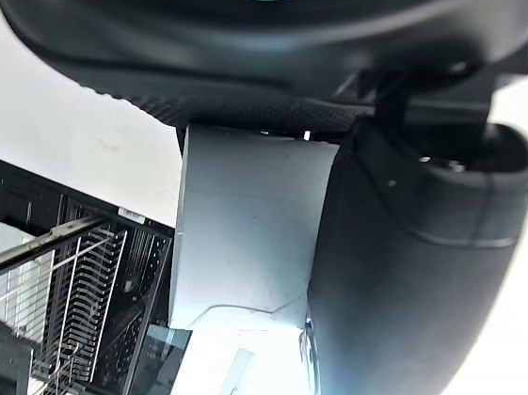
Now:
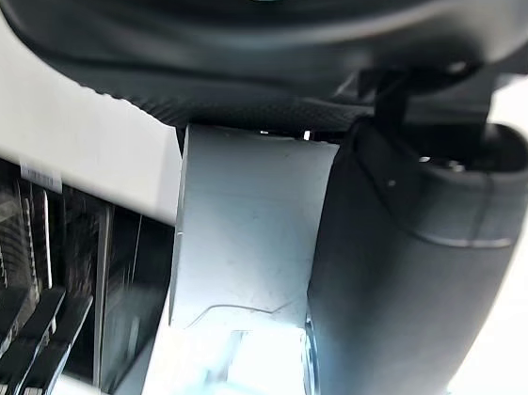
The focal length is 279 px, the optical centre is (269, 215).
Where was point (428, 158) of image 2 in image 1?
on the gripper
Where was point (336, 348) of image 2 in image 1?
on the gripper
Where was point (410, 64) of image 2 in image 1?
on the gripper
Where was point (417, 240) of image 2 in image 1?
on the gripper
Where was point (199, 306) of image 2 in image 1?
moved
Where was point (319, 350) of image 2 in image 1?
on the gripper
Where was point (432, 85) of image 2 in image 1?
on the gripper
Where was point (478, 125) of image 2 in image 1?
on the gripper
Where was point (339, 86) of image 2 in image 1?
on the gripper
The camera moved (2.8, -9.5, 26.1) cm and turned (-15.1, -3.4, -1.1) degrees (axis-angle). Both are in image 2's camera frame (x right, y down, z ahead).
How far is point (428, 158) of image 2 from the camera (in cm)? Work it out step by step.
Match in image 1: it moves with the camera, so can't triangulate
Estimated depth ≈ 4.4 cm
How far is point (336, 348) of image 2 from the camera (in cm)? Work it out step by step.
Match in image 1: it moves with the camera, so can't triangulate
Estimated depth ≈ 6.5 cm
